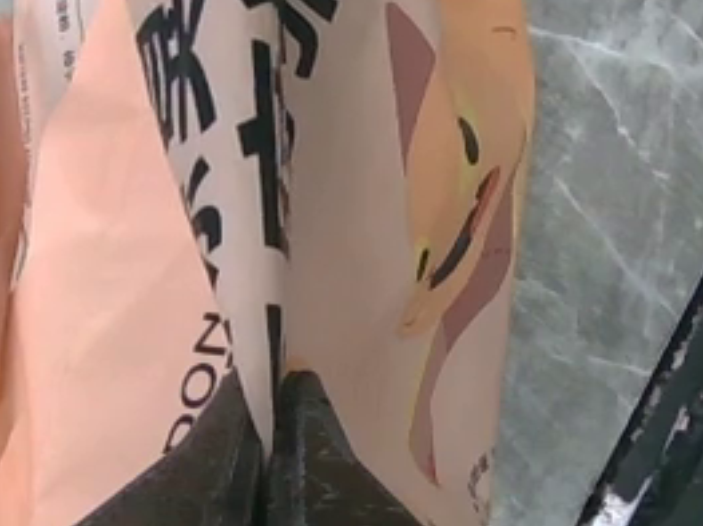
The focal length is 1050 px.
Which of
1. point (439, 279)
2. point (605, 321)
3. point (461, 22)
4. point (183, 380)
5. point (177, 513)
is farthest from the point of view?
point (605, 321)

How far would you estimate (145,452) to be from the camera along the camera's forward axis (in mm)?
165

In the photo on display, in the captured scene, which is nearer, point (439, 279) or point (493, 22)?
point (439, 279)

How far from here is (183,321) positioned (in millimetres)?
169

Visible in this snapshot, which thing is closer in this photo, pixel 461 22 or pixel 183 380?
pixel 183 380

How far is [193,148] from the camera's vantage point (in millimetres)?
125

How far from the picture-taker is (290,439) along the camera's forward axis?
0.113 meters

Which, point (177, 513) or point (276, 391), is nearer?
point (177, 513)

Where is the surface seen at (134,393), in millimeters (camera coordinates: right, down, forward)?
(-35, 21, 169)

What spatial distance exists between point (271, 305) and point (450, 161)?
0.229 ft

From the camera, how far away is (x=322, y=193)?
14.9cm

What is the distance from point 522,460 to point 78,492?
158mm

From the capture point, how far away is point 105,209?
0.596 feet

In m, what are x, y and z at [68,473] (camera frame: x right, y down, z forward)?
(-0.047, 0.035, 0.171)

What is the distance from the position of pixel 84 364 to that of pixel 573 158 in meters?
0.176

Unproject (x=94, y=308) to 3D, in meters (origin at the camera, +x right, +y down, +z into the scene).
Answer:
(-0.044, 0.008, 0.177)

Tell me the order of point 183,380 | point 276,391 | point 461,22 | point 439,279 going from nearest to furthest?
1. point 276,391
2. point 183,380
3. point 439,279
4. point 461,22

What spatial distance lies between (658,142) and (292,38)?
19.1 centimetres

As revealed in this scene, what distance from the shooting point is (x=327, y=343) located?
15.0 centimetres

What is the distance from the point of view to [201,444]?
4.33 inches

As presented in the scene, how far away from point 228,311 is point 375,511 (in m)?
0.038

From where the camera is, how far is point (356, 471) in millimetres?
103

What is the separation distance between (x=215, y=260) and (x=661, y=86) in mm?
220
